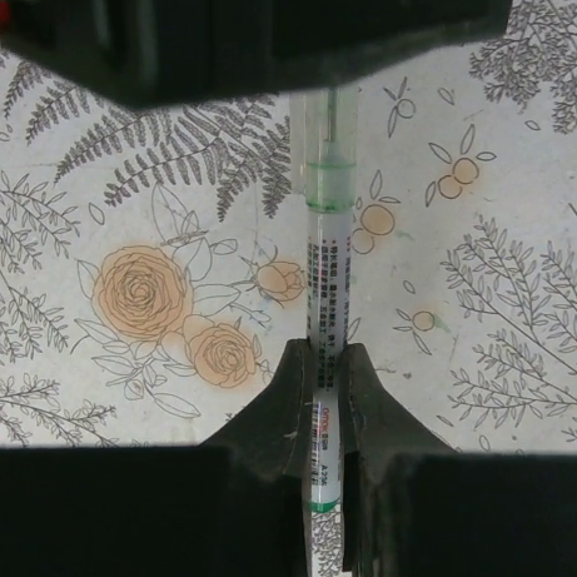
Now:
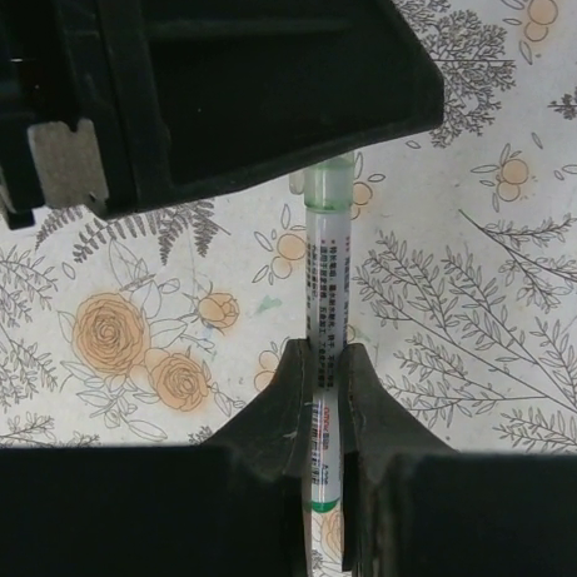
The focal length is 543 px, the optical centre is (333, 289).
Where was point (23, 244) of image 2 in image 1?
[38, 174]
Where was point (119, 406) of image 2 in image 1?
[144, 376]
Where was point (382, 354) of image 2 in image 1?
[461, 347]
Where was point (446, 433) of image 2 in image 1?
[512, 433]
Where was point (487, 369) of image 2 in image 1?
[567, 372]
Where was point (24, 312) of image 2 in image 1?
[32, 256]
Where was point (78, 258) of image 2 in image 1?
[110, 200]
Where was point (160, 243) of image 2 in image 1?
[219, 195]
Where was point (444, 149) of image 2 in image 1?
[565, 136]
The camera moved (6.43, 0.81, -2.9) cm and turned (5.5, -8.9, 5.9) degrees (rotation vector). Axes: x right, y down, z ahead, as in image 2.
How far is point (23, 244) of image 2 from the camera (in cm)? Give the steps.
Same point in image 1: (38, 174)
Lens distortion: small
With the camera's turn undone = (38, 174) rotated by (-5.5, 8.9, -5.9) degrees = (136, 258)
Disparity in x = 136 - 23 = 113 px
Pixels from centre = 136 - 333 = -197 px
Depth = (focal length * move right - pixels from centre * move ahead) / disparity = (543 * 6.43 - (-197) * (-2.9)) / 113 = (3491.49 - 571.3) / 113 = 2920.19 / 113 = 25.8 cm
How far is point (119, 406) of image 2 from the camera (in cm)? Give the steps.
Same point in image 1: (144, 376)
Lens distortion: small
With the camera's turn undone = (144, 376) rotated by (-5.5, 8.9, -5.9) degrees = (244, 440)
Disparity in x = 244 - 119 = 125 px
Pixels from centre = 244 - 333 = -89 px
Depth = (focal length * move right - pixels from centre * move ahead) / disparity = (543 * 6.43 - (-89) * (-2.9)) / 125 = (3491.49 - 258.1) / 125 = 3233.39 / 125 = 25.9 cm
